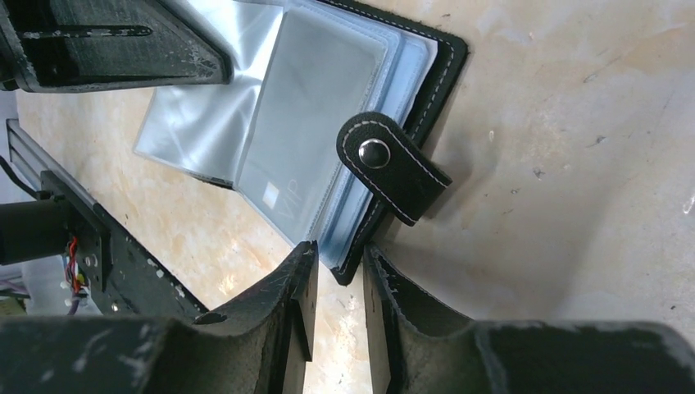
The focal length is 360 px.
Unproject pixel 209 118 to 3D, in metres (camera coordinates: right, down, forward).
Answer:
(-0.070, -0.041, 0.179)

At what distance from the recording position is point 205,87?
0.177 metres

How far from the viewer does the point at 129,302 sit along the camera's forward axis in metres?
0.330

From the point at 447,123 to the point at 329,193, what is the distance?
0.052 metres

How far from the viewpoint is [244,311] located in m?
0.076

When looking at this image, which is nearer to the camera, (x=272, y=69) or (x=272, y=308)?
(x=272, y=308)

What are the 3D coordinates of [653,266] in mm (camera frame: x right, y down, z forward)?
(82, 18, 94)

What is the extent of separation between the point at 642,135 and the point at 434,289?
8.1 cm

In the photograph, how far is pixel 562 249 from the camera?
10.7cm

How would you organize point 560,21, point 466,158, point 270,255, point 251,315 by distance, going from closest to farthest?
point 251,315 < point 560,21 < point 466,158 < point 270,255

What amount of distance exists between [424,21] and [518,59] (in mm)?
36

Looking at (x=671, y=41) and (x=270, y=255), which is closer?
(x=671, y=41)

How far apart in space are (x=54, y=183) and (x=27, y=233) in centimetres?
8.4

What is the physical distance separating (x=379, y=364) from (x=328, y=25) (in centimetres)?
12.1

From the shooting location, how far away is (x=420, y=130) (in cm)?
12.4

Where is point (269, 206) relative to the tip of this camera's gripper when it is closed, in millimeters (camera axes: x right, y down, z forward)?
(-33, -17, 20)

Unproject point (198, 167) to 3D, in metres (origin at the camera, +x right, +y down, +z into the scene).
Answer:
(-0.078, -0.017, 0.185)

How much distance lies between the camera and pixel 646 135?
9.1cm

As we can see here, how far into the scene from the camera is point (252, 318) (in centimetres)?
7.1

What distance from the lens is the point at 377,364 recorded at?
0.098 m

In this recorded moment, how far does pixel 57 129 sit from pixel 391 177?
470 mm

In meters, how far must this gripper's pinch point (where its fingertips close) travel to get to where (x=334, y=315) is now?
0.042

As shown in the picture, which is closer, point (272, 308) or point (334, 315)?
point (272, 308)

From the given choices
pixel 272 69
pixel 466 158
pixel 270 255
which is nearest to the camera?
pixel 466 158

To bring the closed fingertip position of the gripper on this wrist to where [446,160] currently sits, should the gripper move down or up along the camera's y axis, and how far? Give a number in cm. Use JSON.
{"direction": "up", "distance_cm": 3.4}

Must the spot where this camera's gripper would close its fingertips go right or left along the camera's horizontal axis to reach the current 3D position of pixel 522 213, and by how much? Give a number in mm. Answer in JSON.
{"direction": "right", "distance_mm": 60}

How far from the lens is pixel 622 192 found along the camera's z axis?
9.6cm
